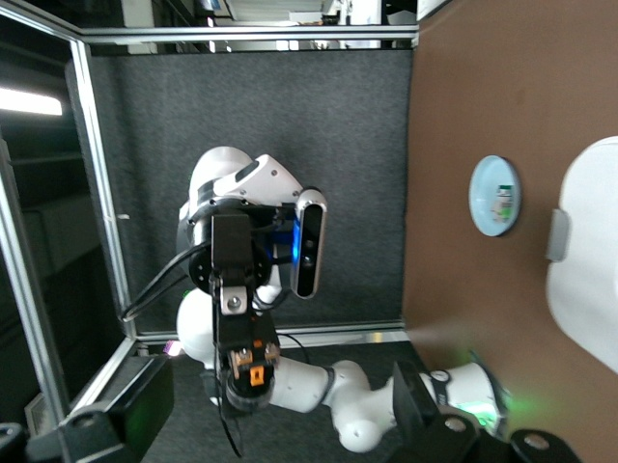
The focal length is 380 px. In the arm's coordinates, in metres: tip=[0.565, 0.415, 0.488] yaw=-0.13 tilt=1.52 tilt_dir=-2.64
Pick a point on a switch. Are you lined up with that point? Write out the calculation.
Switch: pixel (254, 372)
Where the gripper would land if lowered vertically: right of the picture
Gap right in the picture ≈ -0.045 m
Gap up in the picture ≈ -0.090 m
Picture right, in the arm's axes = (cos(yaw), sin(yaw)) = (cos(-0.13), sin(-0.13)) = (0.992, -0.130)
Picture up, in the arm's axes = (-sin(yaw), cos(yaw)) = (0.130, 0.992)
Move = gap right · picture right + gap up · picture up = -0.045 · (0.992, -0.130) + (-0.090) · (0.130, 0.992) = (-0.056, -0.083) m
Goal = tip + move = (0.565, 0.415) + (-0.056, -0.083) = (0.509, 0.332) m
Distance to move = √((-0.056)² + (-0.083)²) = 0.100 m
Lined up (within 0.02 m)? 0.100 ≥ 0.02, so no
